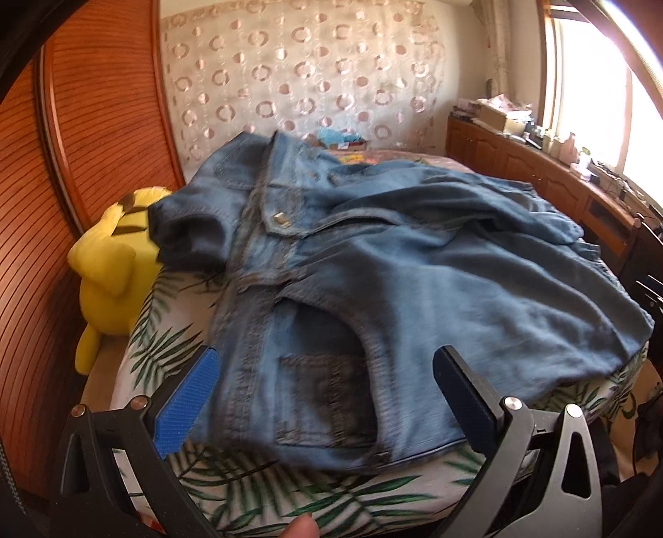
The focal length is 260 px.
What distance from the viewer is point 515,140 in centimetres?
116.0

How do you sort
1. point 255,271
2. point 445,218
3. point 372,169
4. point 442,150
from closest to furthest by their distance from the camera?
point 255,271 → point 445,218 → point 372,169 → point 442,150

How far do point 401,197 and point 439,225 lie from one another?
53 mm

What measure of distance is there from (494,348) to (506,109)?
208.9 cm

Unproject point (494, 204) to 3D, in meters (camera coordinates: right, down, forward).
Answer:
(0.202, -0.089, 0.249)

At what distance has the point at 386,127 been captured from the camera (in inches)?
70.60

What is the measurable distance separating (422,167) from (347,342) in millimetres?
361

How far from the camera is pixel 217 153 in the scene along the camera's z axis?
325 mm

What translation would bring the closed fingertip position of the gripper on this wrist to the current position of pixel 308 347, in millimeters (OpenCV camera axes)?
(-11, 10, 32)

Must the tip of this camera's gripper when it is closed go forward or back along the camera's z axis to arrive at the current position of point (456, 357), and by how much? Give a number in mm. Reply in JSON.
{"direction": "back", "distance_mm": 40}

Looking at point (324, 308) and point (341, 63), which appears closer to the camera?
point (324, 308)

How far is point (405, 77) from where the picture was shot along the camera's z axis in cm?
149.3

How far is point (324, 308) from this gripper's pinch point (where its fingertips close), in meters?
0.043

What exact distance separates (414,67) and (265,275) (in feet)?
7.249

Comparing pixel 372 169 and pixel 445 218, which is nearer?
pixel 445 218

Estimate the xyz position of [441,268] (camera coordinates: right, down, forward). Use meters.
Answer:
(0.095, -0.008, 0.196)

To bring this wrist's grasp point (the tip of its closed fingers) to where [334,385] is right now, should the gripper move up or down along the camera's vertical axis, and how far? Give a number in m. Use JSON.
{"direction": "down", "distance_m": 0.030}

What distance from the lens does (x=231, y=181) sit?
0.938 ft

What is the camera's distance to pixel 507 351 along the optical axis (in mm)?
149

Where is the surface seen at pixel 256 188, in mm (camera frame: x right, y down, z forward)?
(-76, -101, 268)

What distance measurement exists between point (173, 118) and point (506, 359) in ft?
7.760

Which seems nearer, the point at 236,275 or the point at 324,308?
the point at 324,308

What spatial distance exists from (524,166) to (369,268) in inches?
66.00

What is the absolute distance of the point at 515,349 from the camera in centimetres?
14.9

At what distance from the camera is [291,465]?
4.40 inches

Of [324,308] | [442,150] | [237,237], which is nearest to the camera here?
[324,308]

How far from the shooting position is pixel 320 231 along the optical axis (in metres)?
0.241
